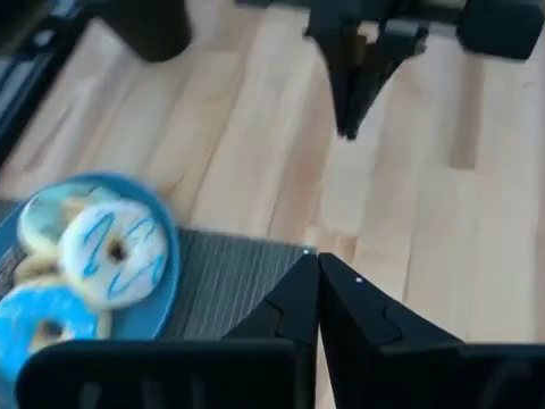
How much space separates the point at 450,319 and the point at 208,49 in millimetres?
393

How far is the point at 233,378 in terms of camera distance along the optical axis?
1.38 inches

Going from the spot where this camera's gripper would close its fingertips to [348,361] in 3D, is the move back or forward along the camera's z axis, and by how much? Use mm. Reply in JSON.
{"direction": "back", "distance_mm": 37}

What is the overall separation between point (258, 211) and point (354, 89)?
152 mm

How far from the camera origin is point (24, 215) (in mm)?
306

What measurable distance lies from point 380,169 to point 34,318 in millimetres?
310

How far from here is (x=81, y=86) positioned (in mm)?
467

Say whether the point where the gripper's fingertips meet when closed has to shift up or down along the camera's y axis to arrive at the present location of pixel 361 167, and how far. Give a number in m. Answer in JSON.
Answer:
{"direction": "up", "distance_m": 0.055}

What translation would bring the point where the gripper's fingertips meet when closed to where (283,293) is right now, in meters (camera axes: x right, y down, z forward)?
(-0.012, -0.001, -0.031)

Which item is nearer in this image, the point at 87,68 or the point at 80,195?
the point at 80,195

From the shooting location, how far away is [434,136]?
343 mm

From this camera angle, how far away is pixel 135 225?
298 mm

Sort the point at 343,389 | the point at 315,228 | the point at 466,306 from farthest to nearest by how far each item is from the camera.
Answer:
the point at 315,228 → the point at 466,306 → the point at 343,389

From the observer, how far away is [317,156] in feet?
1.205

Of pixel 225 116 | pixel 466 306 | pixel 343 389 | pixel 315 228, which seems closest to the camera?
pixel 343 389

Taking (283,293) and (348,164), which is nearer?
(283,293)

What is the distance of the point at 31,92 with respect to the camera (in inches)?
18.22

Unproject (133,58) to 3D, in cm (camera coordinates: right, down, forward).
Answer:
(-17.5, -18.4, 47.1)

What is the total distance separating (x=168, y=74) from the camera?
1.468ft

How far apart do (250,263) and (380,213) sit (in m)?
0.125

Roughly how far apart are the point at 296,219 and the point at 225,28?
27.2 centimetres

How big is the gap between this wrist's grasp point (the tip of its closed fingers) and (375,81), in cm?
17.9

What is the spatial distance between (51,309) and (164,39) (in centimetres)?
32.0

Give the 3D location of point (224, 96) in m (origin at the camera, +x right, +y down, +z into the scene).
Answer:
(-0.054, -0.123, 0.420)

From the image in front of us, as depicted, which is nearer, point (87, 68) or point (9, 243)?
point (9, 243)

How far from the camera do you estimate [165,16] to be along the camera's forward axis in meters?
0.422

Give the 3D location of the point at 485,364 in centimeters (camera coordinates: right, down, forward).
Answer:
(2.0, 1.5, 3.4)
